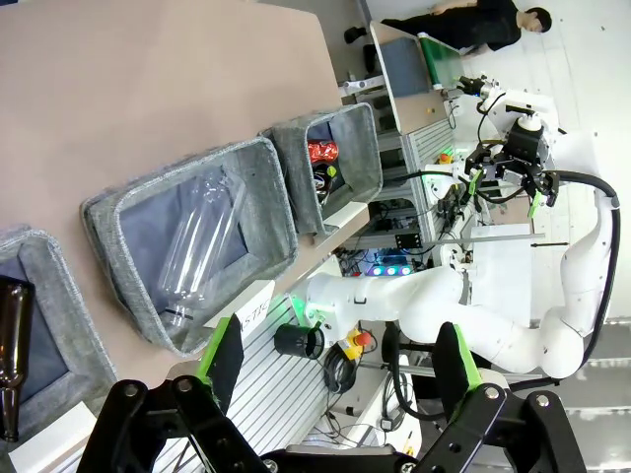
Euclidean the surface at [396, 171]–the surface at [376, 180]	1.1 m
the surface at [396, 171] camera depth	2.0 m
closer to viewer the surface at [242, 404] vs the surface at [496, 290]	the surface at [242, 404]
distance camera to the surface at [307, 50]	0.8 m
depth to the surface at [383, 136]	1.8 m
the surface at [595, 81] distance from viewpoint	2.3 m
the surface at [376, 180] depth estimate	0.9 m
